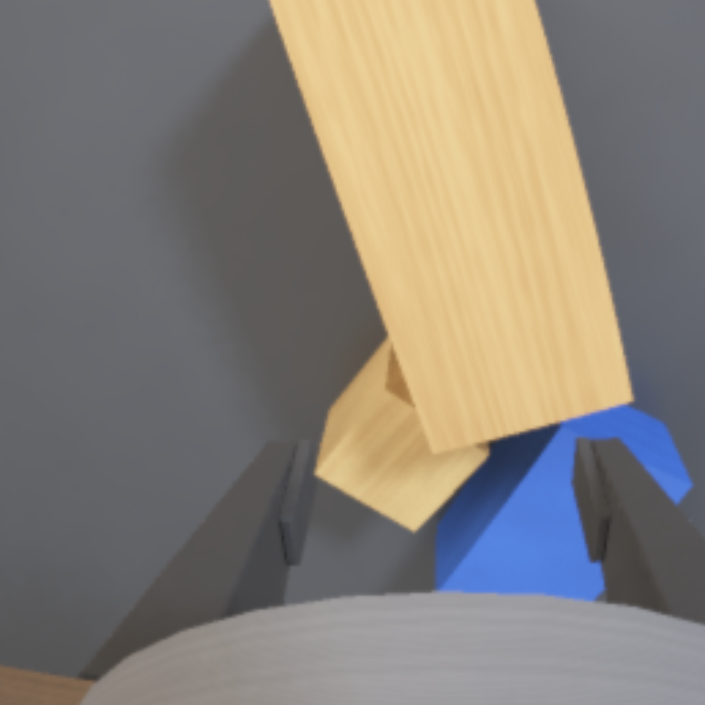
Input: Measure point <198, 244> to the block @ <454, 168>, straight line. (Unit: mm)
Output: 117
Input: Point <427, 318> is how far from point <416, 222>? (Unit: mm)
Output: 24
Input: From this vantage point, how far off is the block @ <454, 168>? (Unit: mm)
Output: 169
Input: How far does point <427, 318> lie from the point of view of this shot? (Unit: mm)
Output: 186
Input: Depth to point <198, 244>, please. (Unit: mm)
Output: 257
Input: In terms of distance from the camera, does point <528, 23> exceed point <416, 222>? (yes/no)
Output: no
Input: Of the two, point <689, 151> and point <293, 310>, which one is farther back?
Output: point <293, 310>
